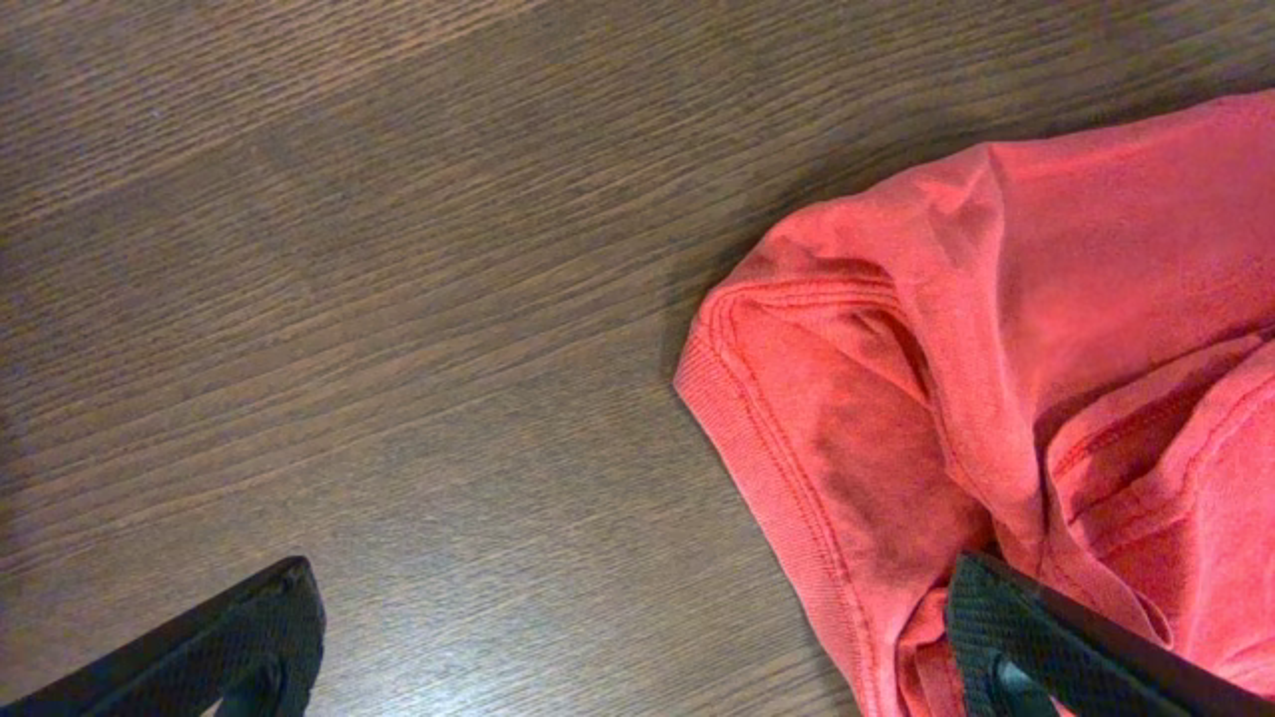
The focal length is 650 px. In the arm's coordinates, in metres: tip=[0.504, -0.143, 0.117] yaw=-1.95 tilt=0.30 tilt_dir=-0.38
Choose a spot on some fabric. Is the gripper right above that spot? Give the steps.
Fabric: pixel (977, 375)
Going straight down, the gripper lands at: (636, 405)
Offset right in the image ≈ 0.099 m
Offset up in the image ≈ 0.016 m
Image right, in the arm's axes = (cos(yaw), sin(yaw)) = (cos(-1.95), sin(-1.95)) = (-0.370, -0.929)
Image up, in the arm's axes = (-sin(yaw), cos(yaw)) = (0.929, -0.370)
Move = offset right * image right + offset up * image up = 0.099 * (-0.370, -0.929) + 0.016 * (0.929, -0.370) = (-0.022, -0.098) m
Goal = tip + move = (0.504, -0.143) + (-0.022, -0.098) = (0.482, -0.241) m
Distance to move = sqrt((-0.022)^2 + (-0.098)^2) = 0.100 m
Lined up (within 0.02 m)? 0.100 >= 0.02, so no
